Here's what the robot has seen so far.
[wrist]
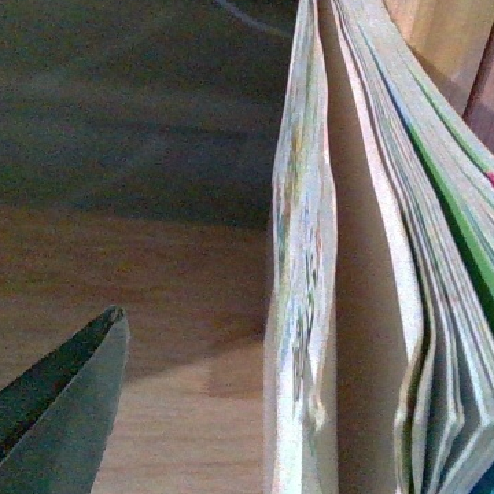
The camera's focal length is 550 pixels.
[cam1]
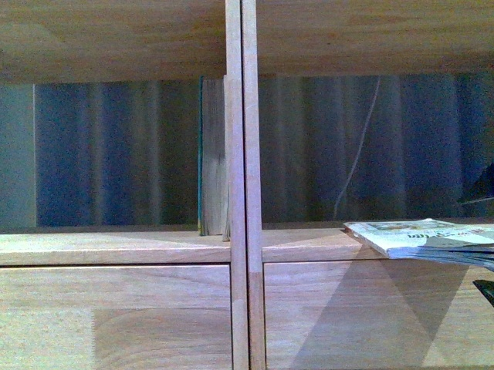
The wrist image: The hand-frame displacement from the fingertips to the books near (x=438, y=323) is 1 cm to the right, 2 cm up and 2 cm back.
